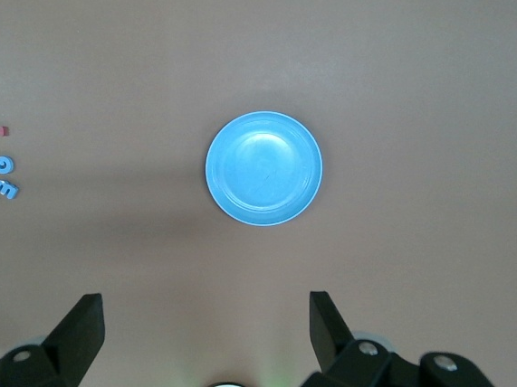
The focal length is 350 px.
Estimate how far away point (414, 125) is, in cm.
60.0
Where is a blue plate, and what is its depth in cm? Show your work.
Position in the image: (263, 169)
Edges: (205, 168), (322, 168)
Apparent span = 322 − 205 = 117 px
Physical span ≈ 20.0 cm
Distance from the camera = focal length × physical span ÷ apparent span = 350 × 20.0 ÷ 117 = 59.8 cm
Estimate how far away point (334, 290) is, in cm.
65.3
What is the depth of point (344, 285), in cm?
65.0
